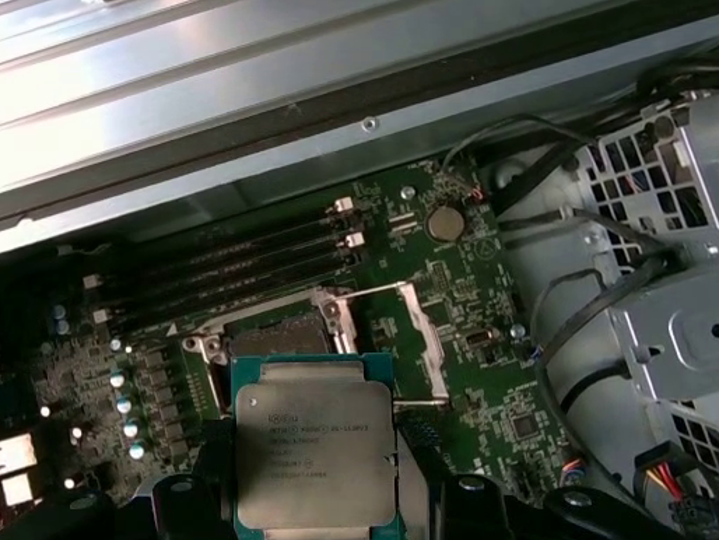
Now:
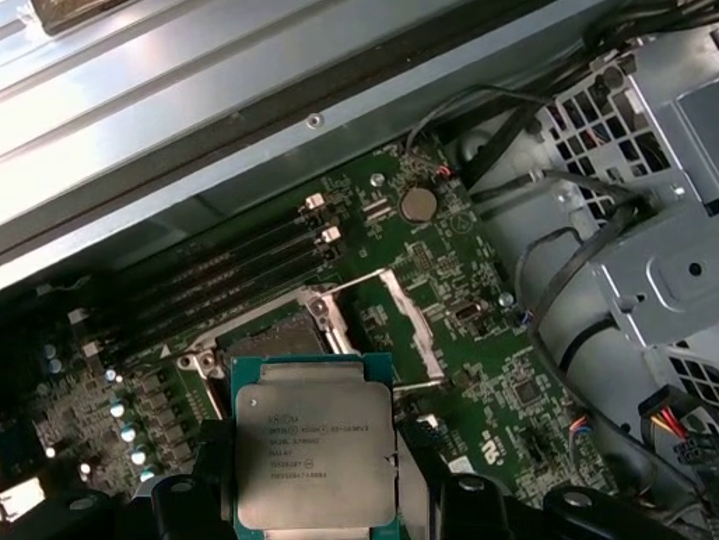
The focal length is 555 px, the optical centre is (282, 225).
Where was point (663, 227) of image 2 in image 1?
[692, 283]
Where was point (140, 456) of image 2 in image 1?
[132, 429]
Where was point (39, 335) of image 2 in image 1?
[52, 294]
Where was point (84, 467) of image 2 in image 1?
[76, 431]
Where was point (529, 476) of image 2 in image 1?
hidden
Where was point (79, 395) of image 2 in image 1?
[81, 359]
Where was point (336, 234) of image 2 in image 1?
[360, 240]
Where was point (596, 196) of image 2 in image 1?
[624, 243]
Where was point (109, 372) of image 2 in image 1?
[114, 342]
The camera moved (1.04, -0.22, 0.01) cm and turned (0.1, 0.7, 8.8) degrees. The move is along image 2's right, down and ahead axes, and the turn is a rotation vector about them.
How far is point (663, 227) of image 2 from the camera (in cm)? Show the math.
In image 1: (692, 283)
Lens distortion: small
With the camera's turn undone = (692, 283) rotated by (-0.1, -0.7, -8.8) degrees = (686, 221)
Disparity in x = 686 - 663 = 23 px
Pixels from centre = 686 - 282 = 404 px
Depth = (focal length * move right - pixels from centre * move ahead) / disparity = (555 * 1.04 - 404 * 0.01) / 23 = (577.2 - 4.04) / 23 = 573.16 / 23 = 24.9 cm
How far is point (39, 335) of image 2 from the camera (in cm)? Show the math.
In image 1: (52, 294)
Lens distortion: small
With the camera's turn undone = (52, 294) rotated by (-0.1, -0.7, -8.8) degrees = (57, 330)
Disparity in x = 57 - 39 = 18 px
Pixels from centre = 57 - 282 = -225 px
Depth = (focal length * move right - pixels from centre * move ahead) / disparity = (555 * 1.04 - (-225) * 0.01) / 18 = (577.2 - (-2.25)) / 18 = 579.45 / 18 = 32.2 cm
